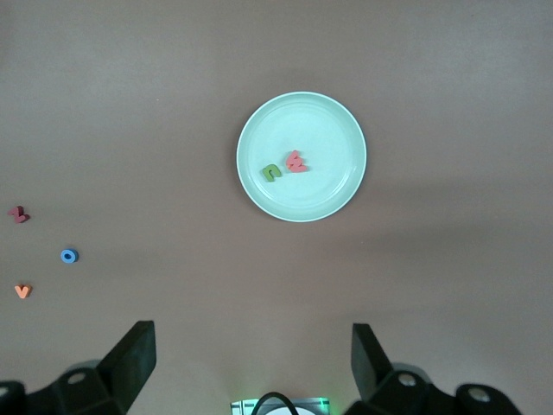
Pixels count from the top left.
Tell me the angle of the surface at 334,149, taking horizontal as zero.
Around 3 degrees.
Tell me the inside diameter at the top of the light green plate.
Around 7.4 inches.
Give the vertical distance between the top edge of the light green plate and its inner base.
Around 0.8 inches.
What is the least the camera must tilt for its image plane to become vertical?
Around 75 degrees.
